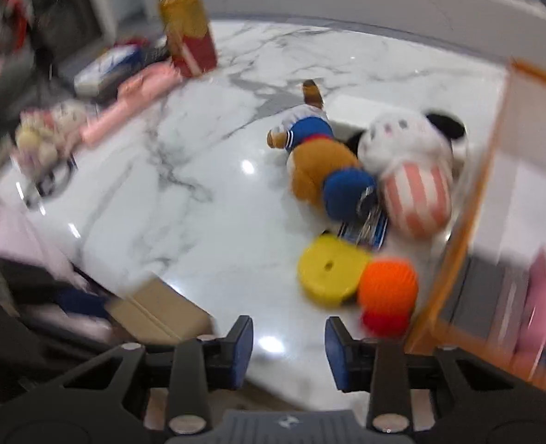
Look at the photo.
**distance from camera to the spot at <371, 287>? (in centimeters) Number only.**
21.6

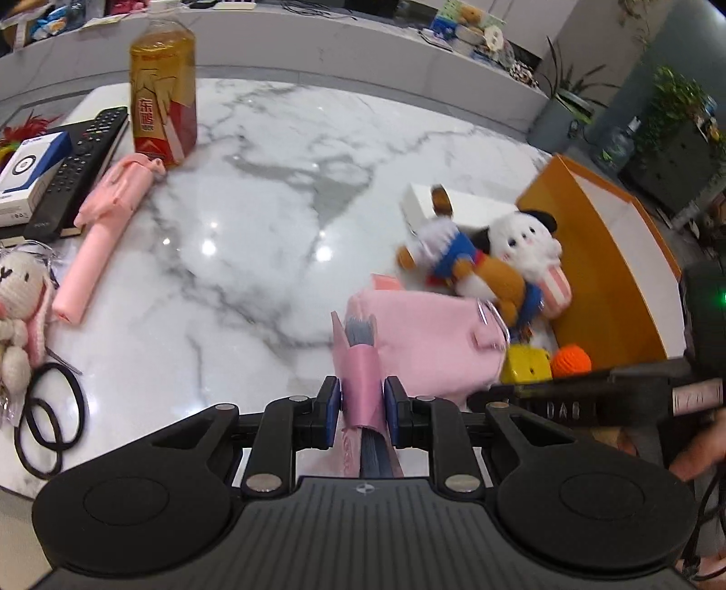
**distance from camera to the spot at <320, 249>? (in centimeters) Number only.**
30.0

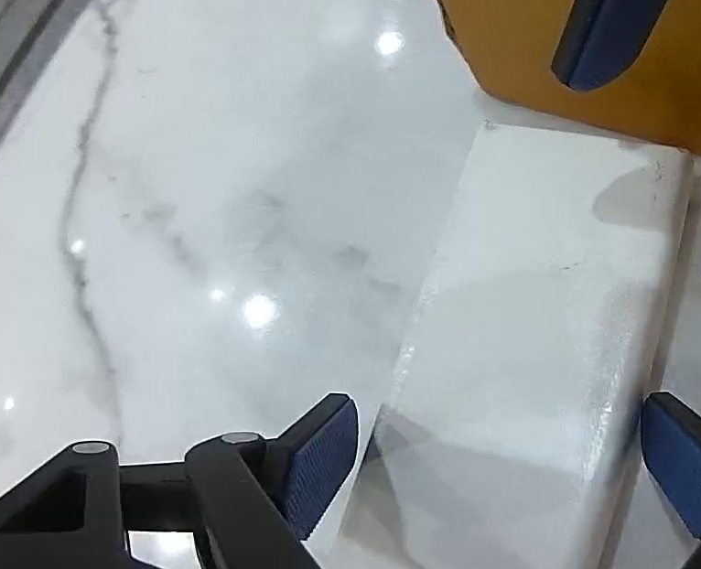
**distance from camera to the spot at <30, 4>? (in centimeters) Number only.**
136.4

